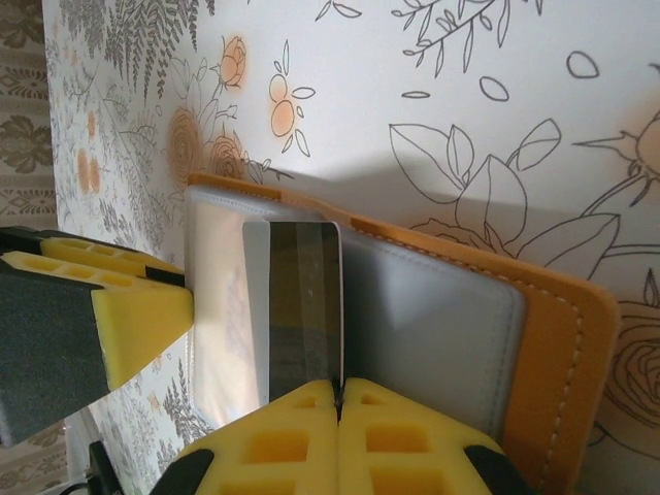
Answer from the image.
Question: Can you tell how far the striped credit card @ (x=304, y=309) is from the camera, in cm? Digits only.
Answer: 10.1

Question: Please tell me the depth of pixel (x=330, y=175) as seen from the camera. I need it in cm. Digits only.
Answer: 11.7

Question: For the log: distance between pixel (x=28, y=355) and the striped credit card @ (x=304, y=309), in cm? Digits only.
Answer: 9.1

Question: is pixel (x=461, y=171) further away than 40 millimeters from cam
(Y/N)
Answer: Y

